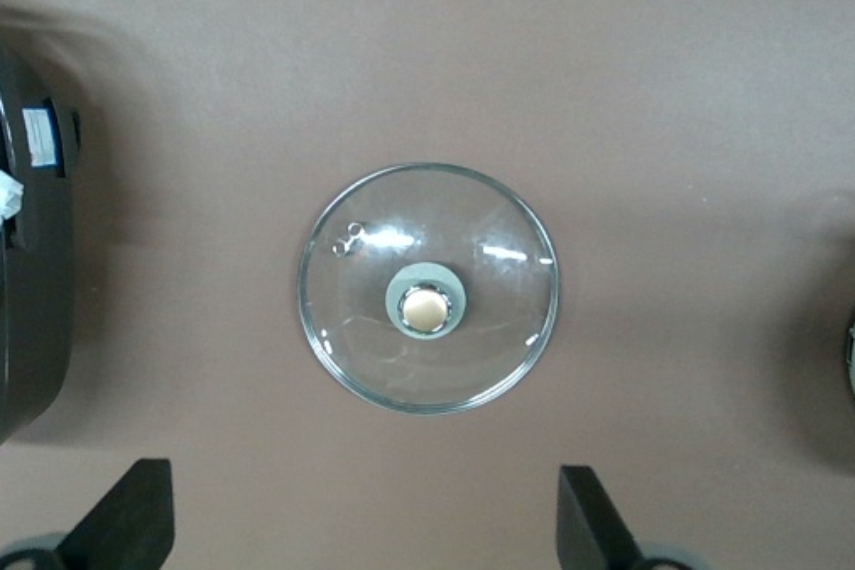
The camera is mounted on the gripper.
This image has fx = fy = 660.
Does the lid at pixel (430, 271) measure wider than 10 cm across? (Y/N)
Y
